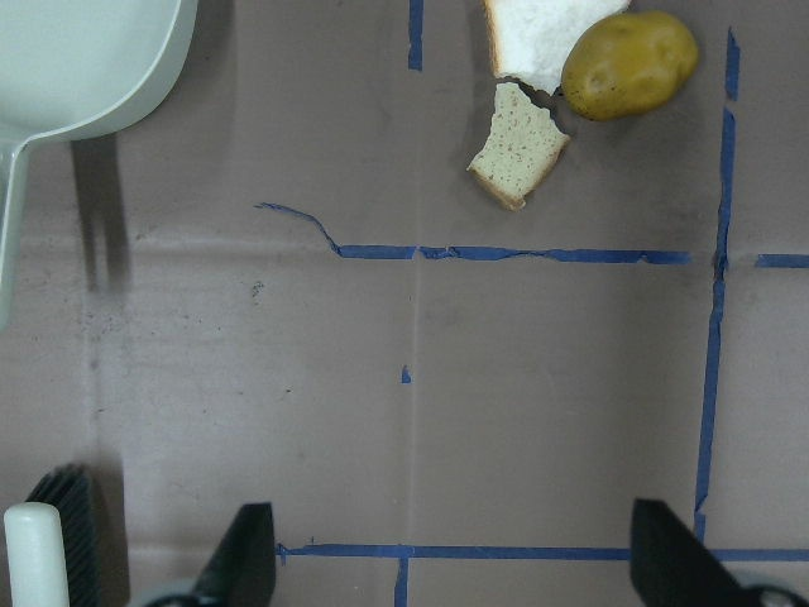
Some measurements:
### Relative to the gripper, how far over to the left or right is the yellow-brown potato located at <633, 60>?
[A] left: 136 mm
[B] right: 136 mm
[B]

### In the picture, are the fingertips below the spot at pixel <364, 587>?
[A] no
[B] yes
[A]

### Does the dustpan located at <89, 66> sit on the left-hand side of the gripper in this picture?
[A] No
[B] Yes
[B]

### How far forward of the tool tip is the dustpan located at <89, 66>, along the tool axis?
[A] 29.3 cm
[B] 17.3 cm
[A]

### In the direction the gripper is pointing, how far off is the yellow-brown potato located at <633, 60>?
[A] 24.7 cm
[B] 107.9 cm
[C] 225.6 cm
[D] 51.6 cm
[A]

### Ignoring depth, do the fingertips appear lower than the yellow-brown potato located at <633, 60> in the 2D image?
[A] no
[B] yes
[B]

